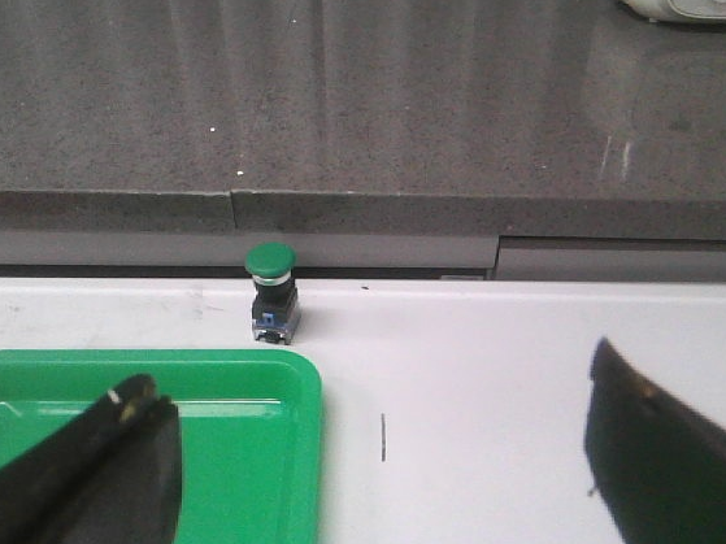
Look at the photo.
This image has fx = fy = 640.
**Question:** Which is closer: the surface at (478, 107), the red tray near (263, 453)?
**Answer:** Not in this picture

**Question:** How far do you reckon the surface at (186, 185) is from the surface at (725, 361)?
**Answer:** 17.7 inches

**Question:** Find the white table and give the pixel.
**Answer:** (499, 360)

